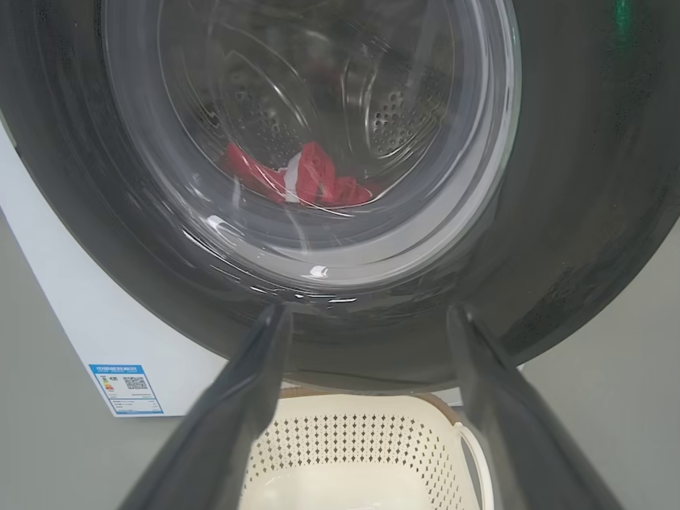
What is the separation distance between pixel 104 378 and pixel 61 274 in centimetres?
17.6

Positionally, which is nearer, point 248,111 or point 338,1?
point 338,1

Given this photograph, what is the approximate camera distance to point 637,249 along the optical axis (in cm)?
21.7

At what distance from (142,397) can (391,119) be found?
1.642ft

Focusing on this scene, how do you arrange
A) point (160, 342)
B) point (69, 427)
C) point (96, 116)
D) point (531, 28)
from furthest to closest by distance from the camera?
point (69, 427) → point (160, 342) → point (96, 116) → point (531, 28)

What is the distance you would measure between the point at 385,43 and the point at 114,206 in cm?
29.0

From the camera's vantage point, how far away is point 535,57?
0.29m

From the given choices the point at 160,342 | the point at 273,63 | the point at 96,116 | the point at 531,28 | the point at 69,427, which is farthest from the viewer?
the point at 69,427

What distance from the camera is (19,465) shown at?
1.823 feet

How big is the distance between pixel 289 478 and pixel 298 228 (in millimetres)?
349

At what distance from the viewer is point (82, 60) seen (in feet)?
1.06

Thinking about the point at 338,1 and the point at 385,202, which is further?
the point at 385,202

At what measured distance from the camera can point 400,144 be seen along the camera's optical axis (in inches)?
16.65

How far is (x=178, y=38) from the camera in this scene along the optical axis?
1.191ft

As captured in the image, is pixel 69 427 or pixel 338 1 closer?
pixel 338 1

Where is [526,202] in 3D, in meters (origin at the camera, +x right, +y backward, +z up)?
(0.165, -0.337, 0.046)

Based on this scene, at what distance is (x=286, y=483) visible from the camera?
521mm

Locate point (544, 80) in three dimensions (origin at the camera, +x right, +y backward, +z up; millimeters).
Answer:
(157, -294, 134)

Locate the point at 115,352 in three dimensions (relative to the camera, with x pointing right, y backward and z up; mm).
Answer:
(-284, -509, -125)

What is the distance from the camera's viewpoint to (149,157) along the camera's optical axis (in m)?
0.37

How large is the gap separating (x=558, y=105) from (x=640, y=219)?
0.414ft

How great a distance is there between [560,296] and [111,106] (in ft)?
1.27

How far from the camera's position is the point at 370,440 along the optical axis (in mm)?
521
